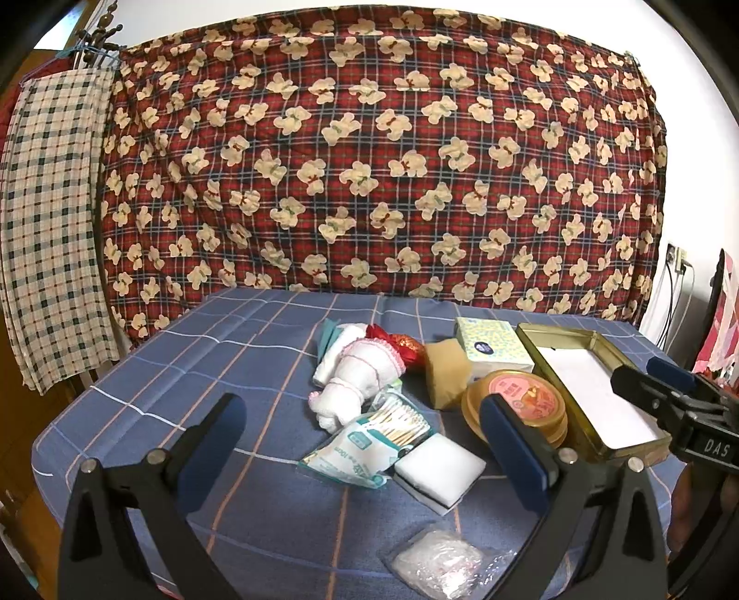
### The spot at pixel column 370, row 257 or the spot at pixel column 354, row 160: which one is farther away from the camera?
The spot at pixel column 370, row 257.

### What's the range from the camera to the spot at pixel column 408, row 318 in cm?
About 52.7 cm.

### Depth check: which is nearer the camera, the spot at pixel column 196, row 387 or the spot at pixel column 340, row 467?
The spot at pixel column 340, row 467.

### please estimate depth for the spot at pixel column 141, row 315
[cm]
About 66.4 cm.

### Please report the distance between the lens and the spot at pixel column 502, row 444. [cm]
About 8.2 cm.

